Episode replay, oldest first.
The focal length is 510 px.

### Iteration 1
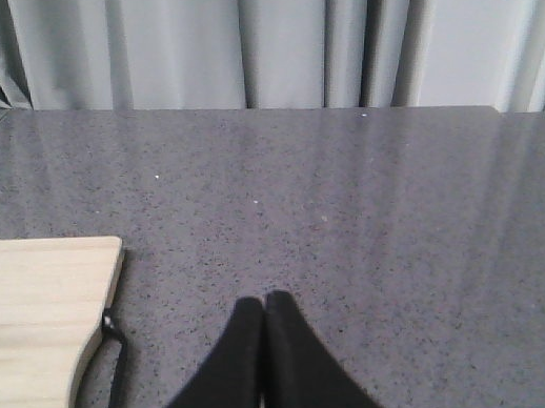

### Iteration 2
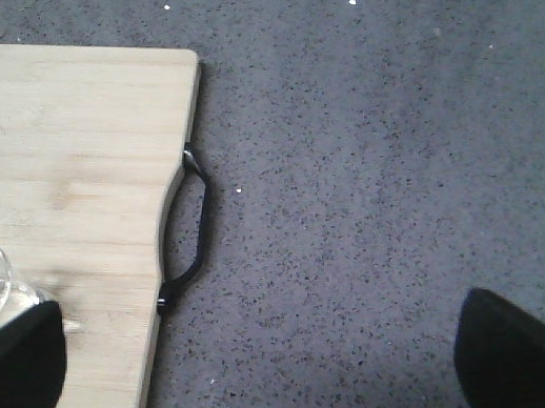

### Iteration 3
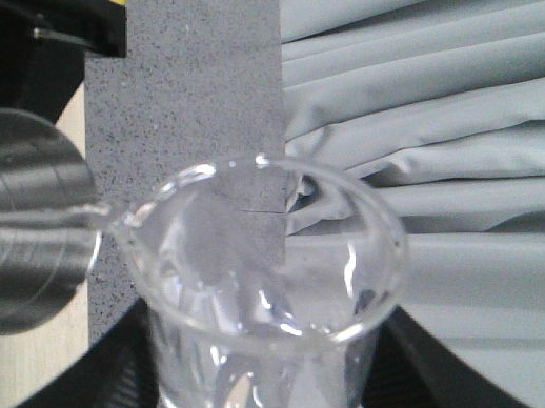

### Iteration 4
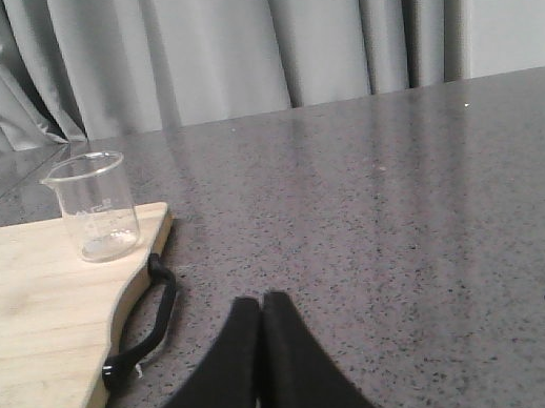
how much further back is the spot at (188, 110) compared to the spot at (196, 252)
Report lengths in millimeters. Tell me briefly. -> My estimate is 367 millimetres.
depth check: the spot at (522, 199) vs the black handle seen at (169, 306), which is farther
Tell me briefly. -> The spot at (522, 199) is deeper.
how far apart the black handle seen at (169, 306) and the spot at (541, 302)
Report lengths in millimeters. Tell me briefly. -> roughly 191 millimetres
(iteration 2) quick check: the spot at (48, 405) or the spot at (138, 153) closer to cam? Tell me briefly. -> The spot at (48, 405) sits closer.
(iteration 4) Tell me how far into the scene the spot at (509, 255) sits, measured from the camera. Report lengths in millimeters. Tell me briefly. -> Approximately 294 millimetres.
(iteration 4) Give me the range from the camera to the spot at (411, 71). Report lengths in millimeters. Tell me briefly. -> Depth: 701 millimetres.
